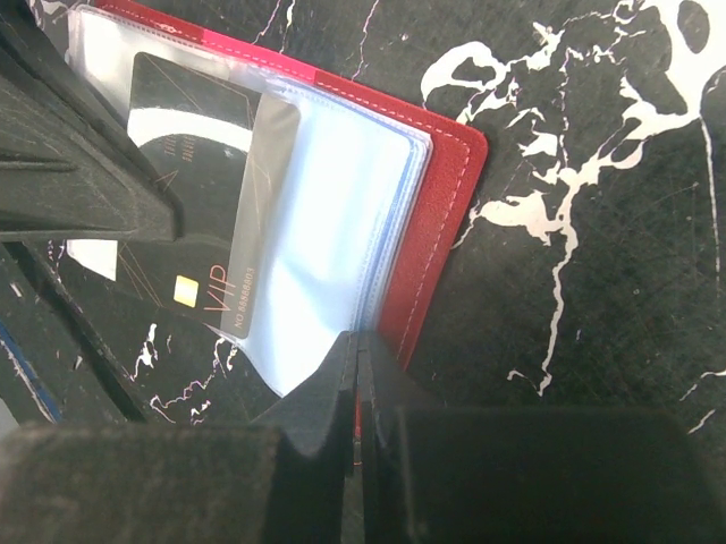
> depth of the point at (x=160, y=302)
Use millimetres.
194 millimetres
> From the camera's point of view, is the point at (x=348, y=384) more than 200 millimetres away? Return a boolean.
false
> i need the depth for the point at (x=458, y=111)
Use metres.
0.125 metres
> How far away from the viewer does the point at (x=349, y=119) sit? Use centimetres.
13.4 centimetres
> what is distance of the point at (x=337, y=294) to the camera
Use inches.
5.8 inches
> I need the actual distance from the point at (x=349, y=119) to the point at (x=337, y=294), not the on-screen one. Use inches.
2.0 inches
